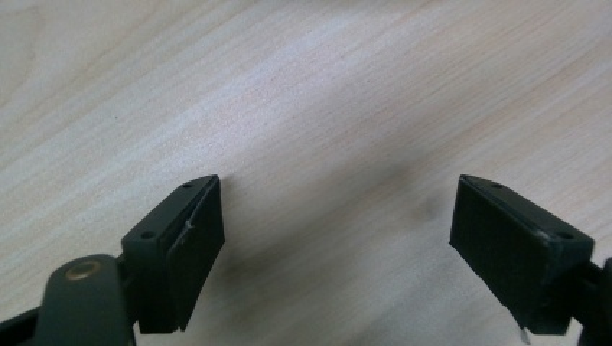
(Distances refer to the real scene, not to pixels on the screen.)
[INFO] direct distance point 71,54–point 68,91: 0.5 inches
[INFO] point 119,175 depth value: 4.0 inches
[INFO] point 68,91 z-depth: 4.0 inches
